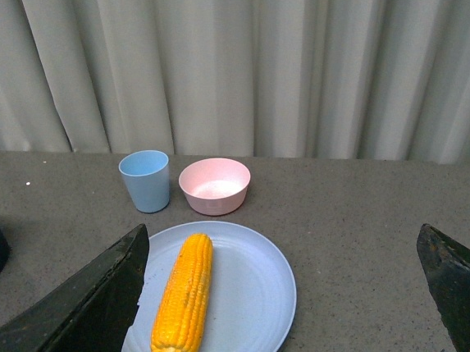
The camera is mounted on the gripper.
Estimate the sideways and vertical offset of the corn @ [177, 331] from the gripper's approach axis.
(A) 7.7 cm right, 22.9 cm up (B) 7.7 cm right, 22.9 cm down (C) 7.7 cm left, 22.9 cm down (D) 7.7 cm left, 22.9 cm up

C

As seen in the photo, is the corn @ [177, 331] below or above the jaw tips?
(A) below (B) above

A

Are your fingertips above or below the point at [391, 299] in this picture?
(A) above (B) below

A

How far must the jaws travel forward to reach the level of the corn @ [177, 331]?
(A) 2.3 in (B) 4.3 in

B

